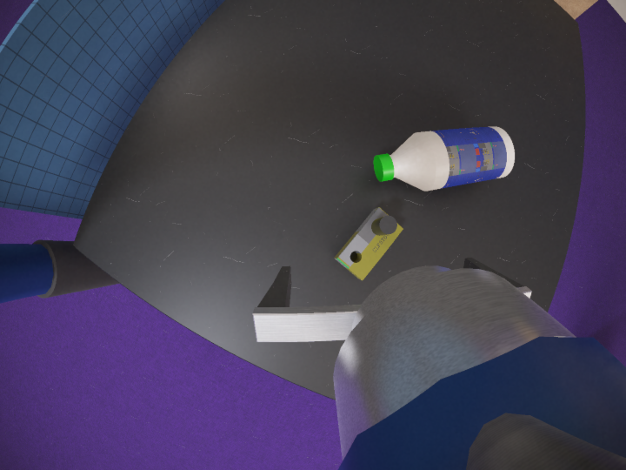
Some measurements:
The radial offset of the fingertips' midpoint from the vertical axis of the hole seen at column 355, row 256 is 1.5 centimeters.
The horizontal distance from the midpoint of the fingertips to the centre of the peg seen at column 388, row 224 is 5.5 centimeters.
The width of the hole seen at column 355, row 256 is 1.3 centimeters.
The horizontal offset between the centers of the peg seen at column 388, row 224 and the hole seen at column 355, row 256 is 4.3 centimeters.
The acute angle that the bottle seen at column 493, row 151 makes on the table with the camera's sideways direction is 12°.
